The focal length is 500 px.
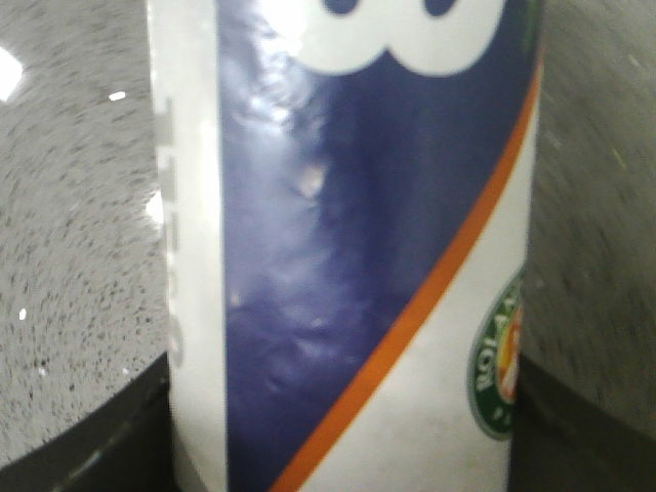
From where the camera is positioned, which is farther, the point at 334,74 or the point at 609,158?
the point at 609,158

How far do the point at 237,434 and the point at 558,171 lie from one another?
155 millimetres

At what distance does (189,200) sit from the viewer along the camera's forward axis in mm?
77

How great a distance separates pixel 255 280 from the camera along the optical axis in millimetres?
75

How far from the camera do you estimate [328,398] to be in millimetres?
78

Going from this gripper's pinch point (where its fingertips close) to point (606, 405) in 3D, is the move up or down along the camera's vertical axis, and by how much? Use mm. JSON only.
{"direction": "down", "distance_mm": 30}

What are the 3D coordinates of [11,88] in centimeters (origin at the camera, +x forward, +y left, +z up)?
(21.7, 13.7, 6.3)

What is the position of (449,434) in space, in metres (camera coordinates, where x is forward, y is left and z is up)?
(0.082, -0.019, -0.032)

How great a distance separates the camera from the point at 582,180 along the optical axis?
0.611 ft

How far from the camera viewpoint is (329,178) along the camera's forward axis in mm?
70

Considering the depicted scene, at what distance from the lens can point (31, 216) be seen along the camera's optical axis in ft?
0.71

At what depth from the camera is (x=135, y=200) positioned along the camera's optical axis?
21.0 centimetres

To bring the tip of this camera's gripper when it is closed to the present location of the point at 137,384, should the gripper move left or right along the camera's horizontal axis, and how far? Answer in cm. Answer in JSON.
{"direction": "left", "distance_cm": 3.4}

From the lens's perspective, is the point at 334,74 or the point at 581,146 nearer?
the point at 334,74

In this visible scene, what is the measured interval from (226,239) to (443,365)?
3.9 centimetres

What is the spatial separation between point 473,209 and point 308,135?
2.8 centimetres

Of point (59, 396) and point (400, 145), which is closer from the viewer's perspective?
point (400, 145)

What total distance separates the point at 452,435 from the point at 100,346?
0.575ft

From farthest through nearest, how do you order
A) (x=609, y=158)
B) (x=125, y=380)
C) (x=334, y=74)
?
(x=125, y=380), (x=609, y=158), (x=334, y=74)

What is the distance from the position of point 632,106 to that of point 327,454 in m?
0.17

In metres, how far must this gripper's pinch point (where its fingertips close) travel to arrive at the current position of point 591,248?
0.12

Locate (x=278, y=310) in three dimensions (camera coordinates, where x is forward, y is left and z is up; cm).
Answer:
(7.6, 0.8, -1.1)

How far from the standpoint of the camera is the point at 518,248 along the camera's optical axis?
8.3 cm

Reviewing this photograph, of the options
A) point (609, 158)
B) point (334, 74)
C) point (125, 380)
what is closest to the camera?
point (334, 74)

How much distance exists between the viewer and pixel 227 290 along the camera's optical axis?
0.08m

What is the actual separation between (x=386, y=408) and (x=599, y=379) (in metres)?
0.14

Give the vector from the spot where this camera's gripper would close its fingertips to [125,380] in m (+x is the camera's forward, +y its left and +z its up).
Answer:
(0.093, 0.086, -0.029)
